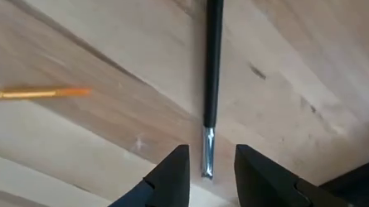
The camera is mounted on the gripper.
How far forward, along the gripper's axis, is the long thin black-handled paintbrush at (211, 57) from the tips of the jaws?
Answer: 1.5 centimetres.
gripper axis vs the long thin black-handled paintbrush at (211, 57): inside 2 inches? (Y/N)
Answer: Y.
